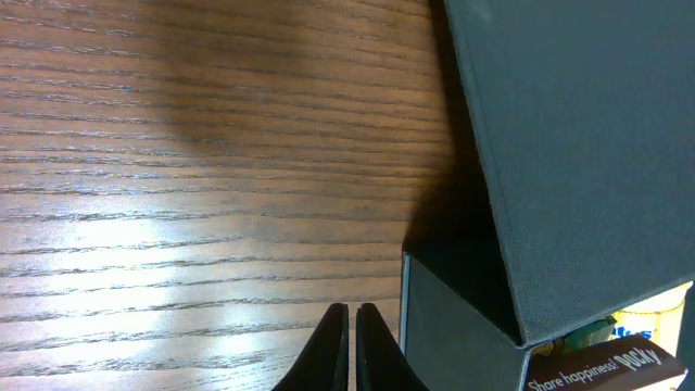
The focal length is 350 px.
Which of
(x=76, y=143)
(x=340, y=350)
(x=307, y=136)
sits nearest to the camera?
(x=340, y=350)

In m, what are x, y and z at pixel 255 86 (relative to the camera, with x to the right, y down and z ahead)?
(-0.037, -0.043, 0.137)

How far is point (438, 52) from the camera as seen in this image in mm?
162

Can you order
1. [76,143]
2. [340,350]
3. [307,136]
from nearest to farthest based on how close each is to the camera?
[340,350] < [76,143] < [307,136]

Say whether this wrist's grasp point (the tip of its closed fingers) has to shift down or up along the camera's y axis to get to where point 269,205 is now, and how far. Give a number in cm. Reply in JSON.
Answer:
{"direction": "up", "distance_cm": 3.0}

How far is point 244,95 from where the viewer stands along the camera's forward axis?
136mm

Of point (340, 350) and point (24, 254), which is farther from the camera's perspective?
point (24, 254)

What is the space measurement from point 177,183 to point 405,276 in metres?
0.123

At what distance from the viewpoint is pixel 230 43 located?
0.423 feet

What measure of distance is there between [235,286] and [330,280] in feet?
0.154

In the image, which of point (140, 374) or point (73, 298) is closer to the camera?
point (73, 298)

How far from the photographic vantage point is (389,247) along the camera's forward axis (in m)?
0.188

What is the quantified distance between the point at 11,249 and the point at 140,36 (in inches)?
3.44

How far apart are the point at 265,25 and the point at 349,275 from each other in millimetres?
121

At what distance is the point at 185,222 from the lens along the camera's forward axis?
0.143 meters

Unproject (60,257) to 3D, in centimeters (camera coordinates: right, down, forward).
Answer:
(-10.8, 2.3, 13.0)

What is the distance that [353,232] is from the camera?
6.92 inches

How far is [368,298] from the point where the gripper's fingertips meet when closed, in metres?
0.101

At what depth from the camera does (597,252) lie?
12.6 centimetres

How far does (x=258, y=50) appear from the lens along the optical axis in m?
0.133

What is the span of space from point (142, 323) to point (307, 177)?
0.094 meters

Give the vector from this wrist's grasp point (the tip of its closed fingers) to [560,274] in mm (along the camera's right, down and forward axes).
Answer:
(74, -7, 26)

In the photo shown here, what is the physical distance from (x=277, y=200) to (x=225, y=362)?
86 mm

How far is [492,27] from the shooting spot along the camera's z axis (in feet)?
0.469

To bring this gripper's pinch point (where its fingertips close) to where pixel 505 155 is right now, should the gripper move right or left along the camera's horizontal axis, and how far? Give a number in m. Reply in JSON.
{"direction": "right", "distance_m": 0.058}

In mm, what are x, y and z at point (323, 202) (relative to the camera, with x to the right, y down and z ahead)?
(-12, 3, 164)

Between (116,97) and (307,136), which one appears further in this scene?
(307,136)
